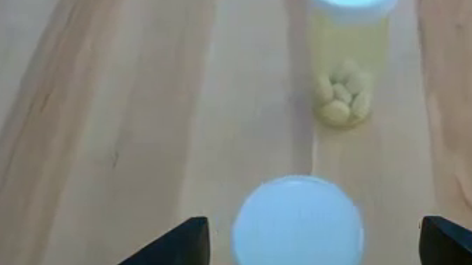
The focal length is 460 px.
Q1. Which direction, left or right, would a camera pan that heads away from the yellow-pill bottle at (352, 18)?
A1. Left

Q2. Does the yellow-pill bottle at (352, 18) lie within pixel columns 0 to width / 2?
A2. No

